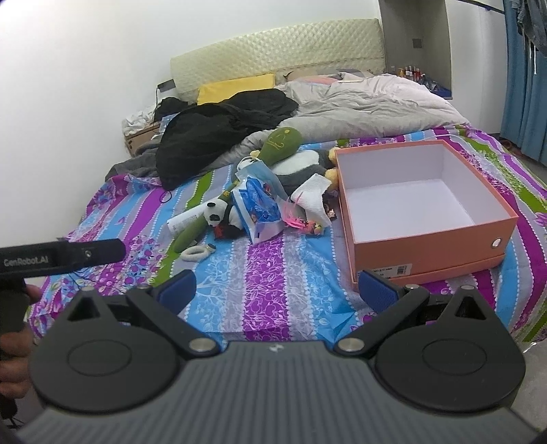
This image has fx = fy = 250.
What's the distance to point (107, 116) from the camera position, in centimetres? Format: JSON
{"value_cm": 158.9}

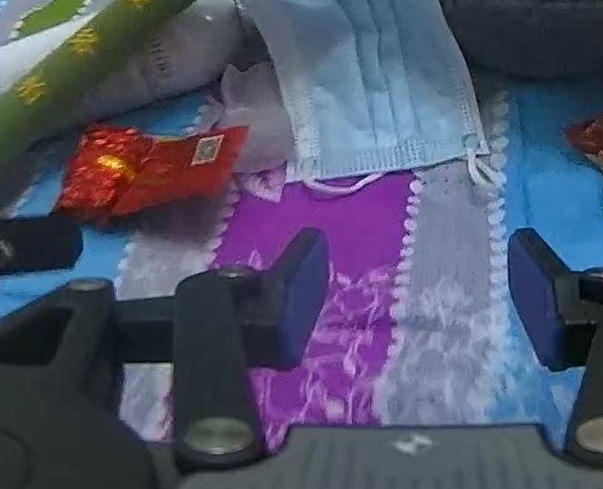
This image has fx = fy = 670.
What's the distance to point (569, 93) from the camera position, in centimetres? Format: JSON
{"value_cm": 29.4}

